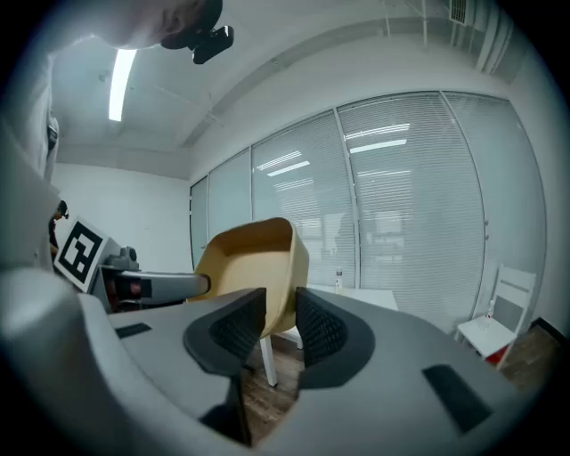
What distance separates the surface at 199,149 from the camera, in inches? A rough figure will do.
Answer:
~93 inches
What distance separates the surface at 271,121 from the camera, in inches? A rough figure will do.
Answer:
~54 inches
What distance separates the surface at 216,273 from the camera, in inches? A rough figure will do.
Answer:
~7 inches
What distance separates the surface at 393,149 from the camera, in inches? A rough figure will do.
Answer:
~31 inches
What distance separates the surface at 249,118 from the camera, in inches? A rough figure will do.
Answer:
~61 inches
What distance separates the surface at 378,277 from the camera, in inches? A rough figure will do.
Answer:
~34 inches
